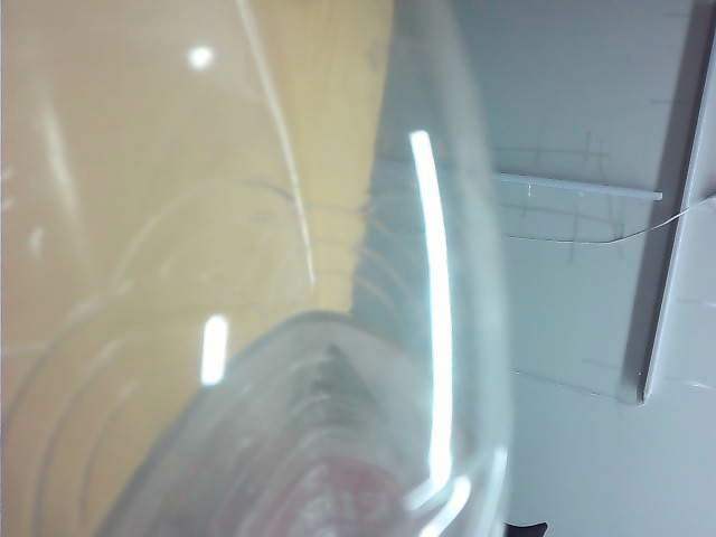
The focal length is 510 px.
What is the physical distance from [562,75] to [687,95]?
0.354 m

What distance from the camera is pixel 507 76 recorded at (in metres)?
1.615

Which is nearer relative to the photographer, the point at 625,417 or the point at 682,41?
the point at 682,41

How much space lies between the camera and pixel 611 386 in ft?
5.368

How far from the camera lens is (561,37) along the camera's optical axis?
5.111ft

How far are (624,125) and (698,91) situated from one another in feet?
0.690

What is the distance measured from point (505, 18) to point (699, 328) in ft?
3.685

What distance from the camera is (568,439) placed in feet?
5.505

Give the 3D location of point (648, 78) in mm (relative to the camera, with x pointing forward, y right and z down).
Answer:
(1506, 837, -554)

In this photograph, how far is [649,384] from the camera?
159.7 centimetres

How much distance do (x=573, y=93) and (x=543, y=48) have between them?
16.7 centimetres

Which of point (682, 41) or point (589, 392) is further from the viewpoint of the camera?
point (589, 392)

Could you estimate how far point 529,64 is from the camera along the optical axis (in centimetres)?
159.3

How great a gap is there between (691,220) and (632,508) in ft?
3.090

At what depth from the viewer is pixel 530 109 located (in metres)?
1.610

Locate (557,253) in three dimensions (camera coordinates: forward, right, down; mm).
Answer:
(1637, 620, -43)

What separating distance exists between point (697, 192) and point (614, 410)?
712 mm

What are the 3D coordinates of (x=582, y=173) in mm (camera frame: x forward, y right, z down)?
(1594, 680, -290)

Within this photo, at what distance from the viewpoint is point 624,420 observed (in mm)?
1638

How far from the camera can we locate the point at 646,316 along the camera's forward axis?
159.2cm
